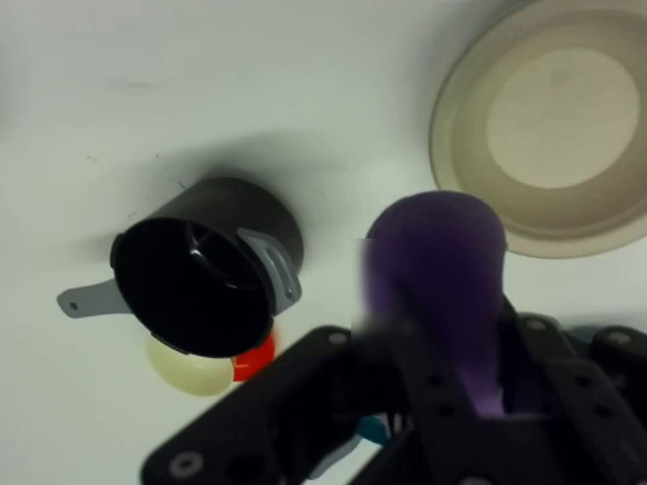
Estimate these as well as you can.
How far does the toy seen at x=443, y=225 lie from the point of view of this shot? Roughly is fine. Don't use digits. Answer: one hundred forty millimetres
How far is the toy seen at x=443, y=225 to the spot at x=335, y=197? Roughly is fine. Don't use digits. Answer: two hundred twenty-nine millimetres
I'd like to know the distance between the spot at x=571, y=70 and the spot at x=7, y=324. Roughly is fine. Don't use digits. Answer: five hundred sixty millimetres
